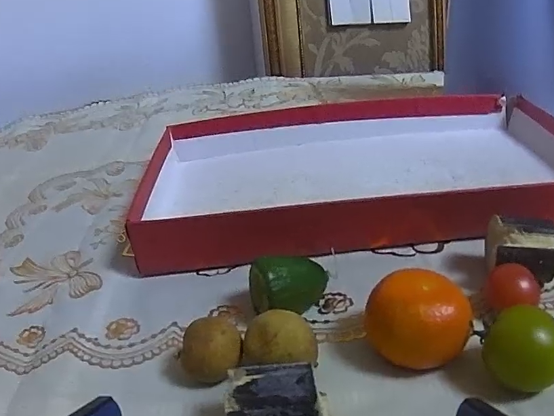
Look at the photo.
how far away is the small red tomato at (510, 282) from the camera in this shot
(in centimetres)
21.6 cm
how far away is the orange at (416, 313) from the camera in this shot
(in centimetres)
19.1 cm
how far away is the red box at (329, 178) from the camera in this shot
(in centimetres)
36.4 cm
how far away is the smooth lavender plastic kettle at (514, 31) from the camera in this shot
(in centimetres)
40.9 cm
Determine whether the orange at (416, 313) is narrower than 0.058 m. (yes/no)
yes
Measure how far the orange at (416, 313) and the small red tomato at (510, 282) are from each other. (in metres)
0.059 m
